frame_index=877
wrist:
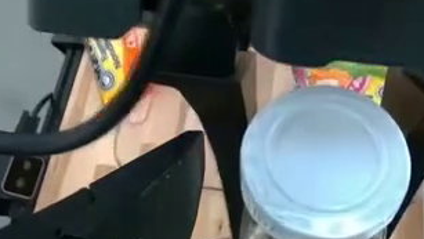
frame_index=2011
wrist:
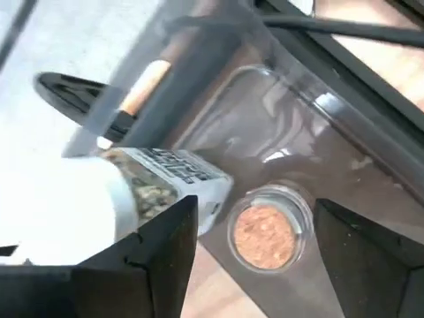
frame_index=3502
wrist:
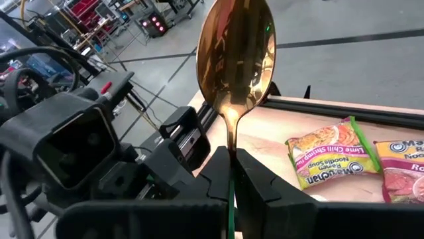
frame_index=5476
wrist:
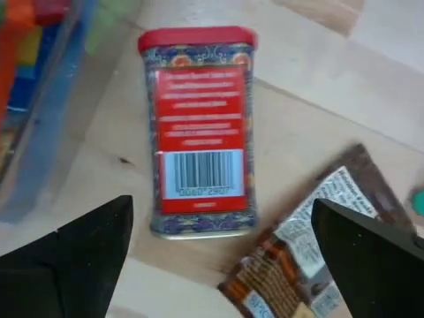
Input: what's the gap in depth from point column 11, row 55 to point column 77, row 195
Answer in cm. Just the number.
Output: 7.1
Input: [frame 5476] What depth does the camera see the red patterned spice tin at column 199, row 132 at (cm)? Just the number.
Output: 10.8
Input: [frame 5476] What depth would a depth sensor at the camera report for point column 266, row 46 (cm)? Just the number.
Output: 17.3
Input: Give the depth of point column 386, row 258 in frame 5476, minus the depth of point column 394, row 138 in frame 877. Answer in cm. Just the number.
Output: -4.2
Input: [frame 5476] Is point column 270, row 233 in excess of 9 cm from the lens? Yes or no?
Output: yes
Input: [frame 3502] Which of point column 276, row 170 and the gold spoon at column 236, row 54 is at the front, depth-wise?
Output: gold spoon at column 236, row 54
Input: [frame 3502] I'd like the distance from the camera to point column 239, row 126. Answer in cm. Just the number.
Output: 62.1
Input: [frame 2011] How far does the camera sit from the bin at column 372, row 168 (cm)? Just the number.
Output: 16.4
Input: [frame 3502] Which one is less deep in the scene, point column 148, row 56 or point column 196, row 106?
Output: point column 196, row 106
